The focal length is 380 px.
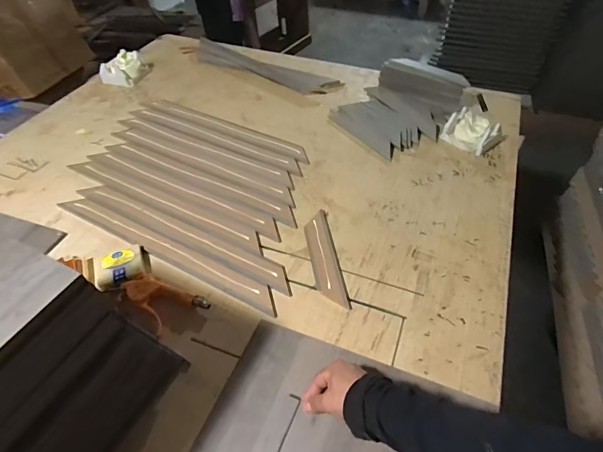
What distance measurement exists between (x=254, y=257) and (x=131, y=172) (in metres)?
0.380

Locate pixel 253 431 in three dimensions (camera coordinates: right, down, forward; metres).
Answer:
(-0.062, 0.274, 0.506)

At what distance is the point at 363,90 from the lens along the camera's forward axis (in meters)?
1.022

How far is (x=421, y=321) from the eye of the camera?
23.66 inches

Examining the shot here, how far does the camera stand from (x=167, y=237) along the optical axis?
73.1 centimetres

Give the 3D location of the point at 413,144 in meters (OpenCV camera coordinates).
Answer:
(0.270, -0.194, 0.883)

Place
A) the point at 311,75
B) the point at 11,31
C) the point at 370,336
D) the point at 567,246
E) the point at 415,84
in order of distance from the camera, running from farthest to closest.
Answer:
1. the point at 11,31
2. the point at 567,246
3. the point at 311,75
4. the point at 415,84
5. the point at 370,336

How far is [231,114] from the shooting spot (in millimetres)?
1005

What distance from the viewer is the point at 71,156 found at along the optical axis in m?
0.906

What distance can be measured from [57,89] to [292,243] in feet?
5.987

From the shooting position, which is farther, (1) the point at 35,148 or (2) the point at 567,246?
(2) the point at 567,246

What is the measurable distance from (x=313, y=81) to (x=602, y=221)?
1057mm

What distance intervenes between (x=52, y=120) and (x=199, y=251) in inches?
24.18

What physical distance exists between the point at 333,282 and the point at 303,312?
7.2 centimetres

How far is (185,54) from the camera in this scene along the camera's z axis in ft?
3.999

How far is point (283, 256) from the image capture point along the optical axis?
701mm

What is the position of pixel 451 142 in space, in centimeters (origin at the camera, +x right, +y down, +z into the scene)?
(36.1, -20.1, 87.8)

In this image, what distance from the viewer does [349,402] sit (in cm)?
43.9

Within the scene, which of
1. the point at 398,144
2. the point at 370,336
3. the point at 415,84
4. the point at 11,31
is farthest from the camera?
the point at 11,31

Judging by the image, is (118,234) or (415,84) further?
(415,84)

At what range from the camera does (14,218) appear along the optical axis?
793 mm

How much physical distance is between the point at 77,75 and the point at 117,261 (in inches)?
69.82

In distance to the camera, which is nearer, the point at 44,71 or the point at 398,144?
the point at 398,144
